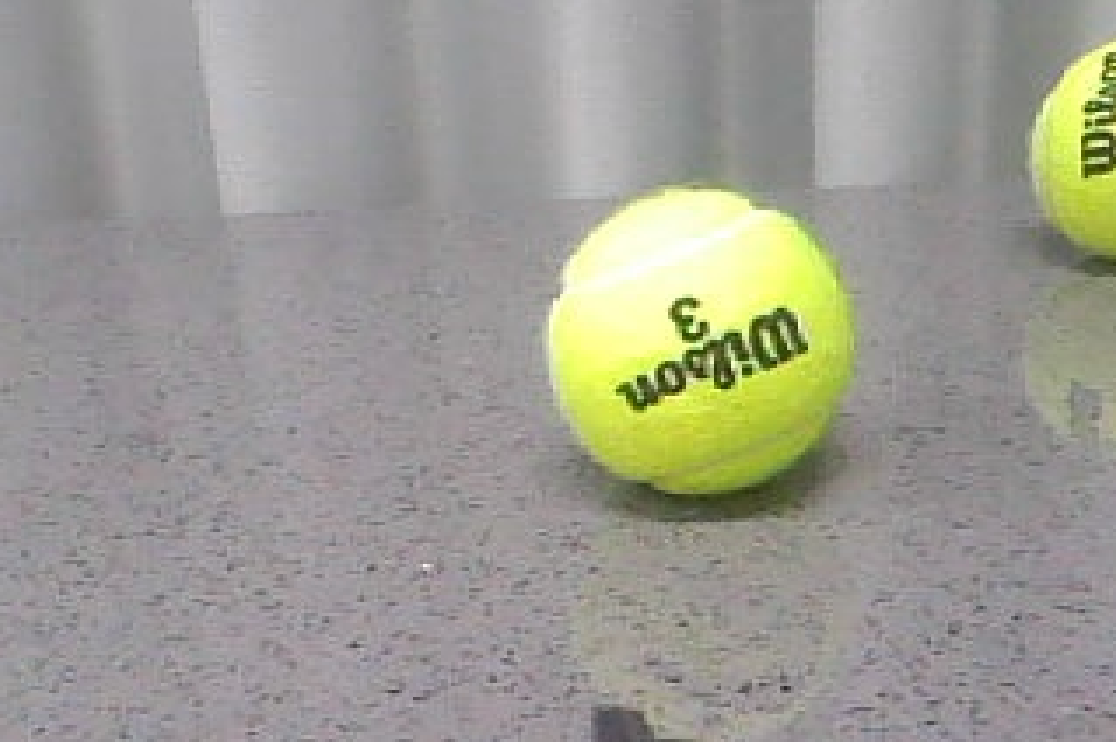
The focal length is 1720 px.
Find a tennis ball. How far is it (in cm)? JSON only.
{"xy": [701, 320], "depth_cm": 35.7}
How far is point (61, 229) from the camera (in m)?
0.664
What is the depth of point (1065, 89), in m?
0.524
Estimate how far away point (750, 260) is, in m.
0.362
